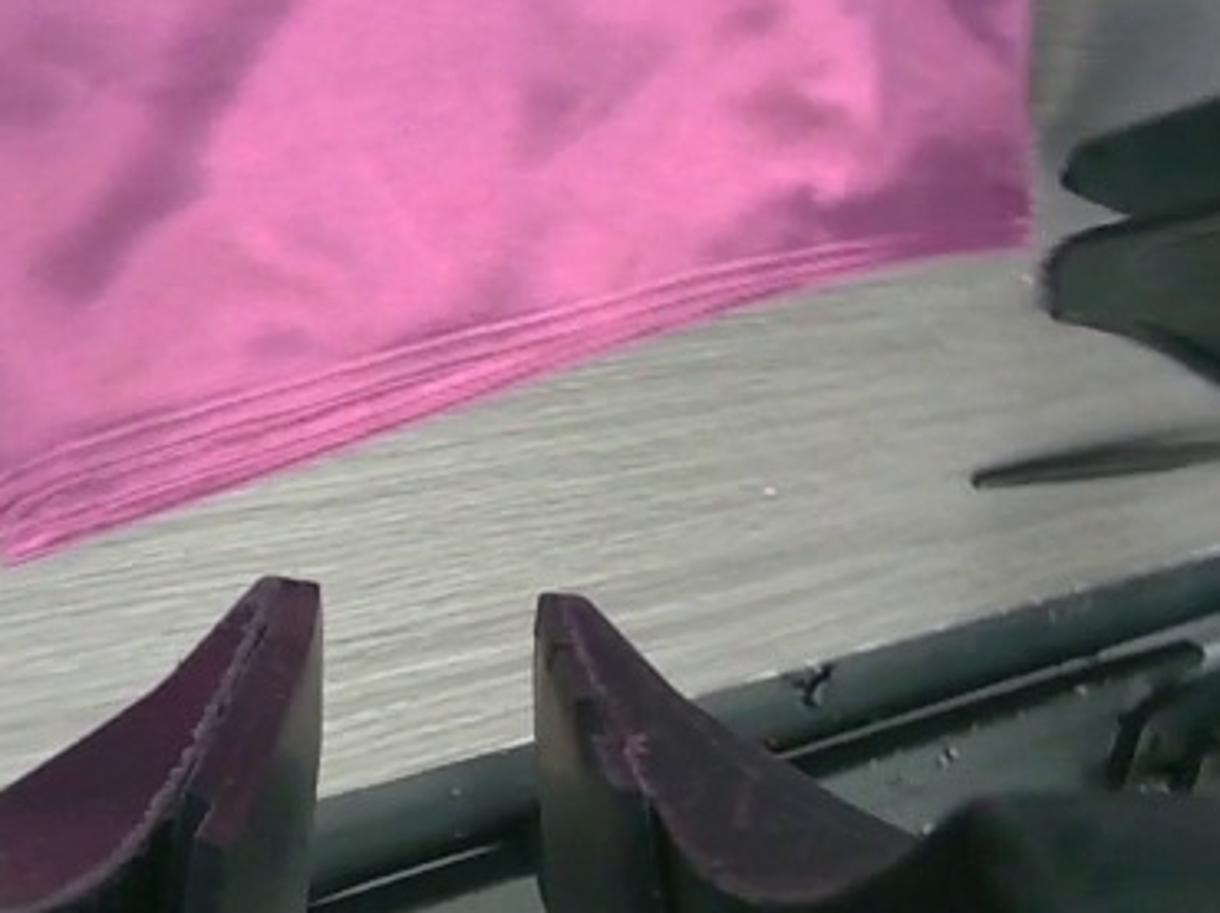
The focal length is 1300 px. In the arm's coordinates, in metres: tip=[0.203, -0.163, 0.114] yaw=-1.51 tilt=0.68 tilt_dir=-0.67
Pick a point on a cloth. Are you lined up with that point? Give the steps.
Cloth: at (341, 37)
Where the gripper would land if lowered straight down: (157, 360)
Gap right in the image ≈ 0.036 m
Gap up in the image ≈ 0.054 m
Image right, in the arm's axes = (cos(yaw), sin(yaw)) = (cos(-1.51), sin(-1.51)) = (0.061, -0.998)
Image up, in the arm's axes = (-sin(yaw), cos(yaw)) = (0.998, 0.061)
Move = gap right × image right + gap up × image up = 0.036 × (0.061, -0.998) + 0.054 × (0.998, 0.061) = (0.056, -0.033) m
Goal = tip + move = (0.203, -0.163) + (0.056, -0.033) = (0.259, -0.196) m
Length of the move = √(0.056² + (-0.033)²) = 0.065 m
Lined up (within 0.02 m)? 0.065 ≥ 0.02, so no
